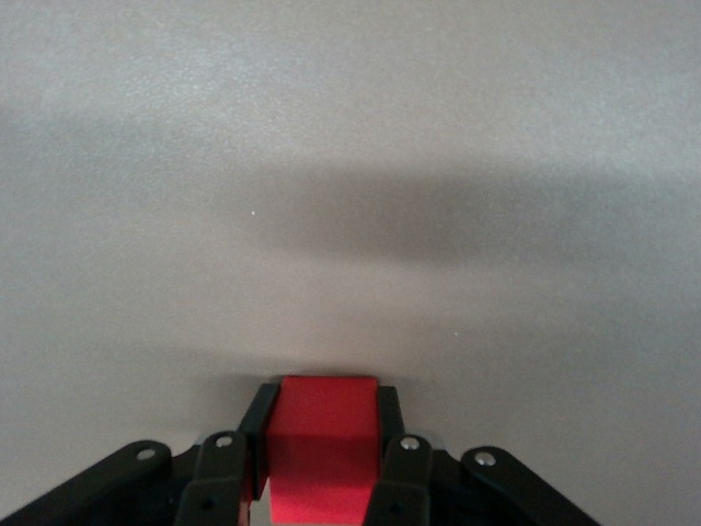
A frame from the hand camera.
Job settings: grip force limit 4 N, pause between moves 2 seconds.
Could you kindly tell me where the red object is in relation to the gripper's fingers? The red object is between the two black gripper fingers.
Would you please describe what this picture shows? A black robot gripper holds a red block in front of a plain, greyish surface with soft shadows.
What depth would a depth sensor at the camera report for the red cube @ (323, 443)? Close to 131 millimeters.
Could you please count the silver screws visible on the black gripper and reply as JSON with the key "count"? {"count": 4}
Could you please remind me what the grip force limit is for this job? The grip force limit is 4 N.
